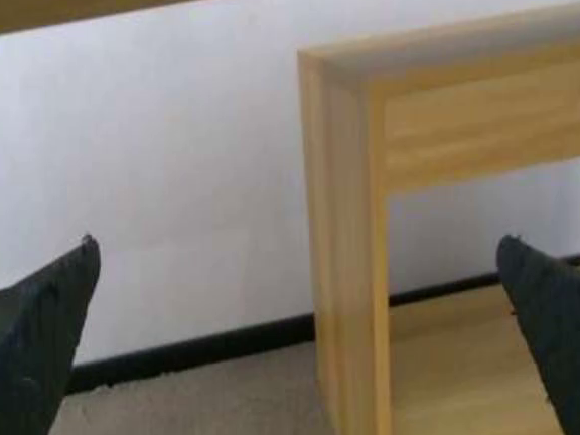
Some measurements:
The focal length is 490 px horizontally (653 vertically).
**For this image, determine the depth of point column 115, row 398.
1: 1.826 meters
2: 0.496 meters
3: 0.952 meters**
3

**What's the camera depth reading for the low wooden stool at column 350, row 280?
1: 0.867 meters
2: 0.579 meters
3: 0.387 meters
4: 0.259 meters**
2

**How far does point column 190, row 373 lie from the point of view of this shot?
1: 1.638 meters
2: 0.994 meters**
2

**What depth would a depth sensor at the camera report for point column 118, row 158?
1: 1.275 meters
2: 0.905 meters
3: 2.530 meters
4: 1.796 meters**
2

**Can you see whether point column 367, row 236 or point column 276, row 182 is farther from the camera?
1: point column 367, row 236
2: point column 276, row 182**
2

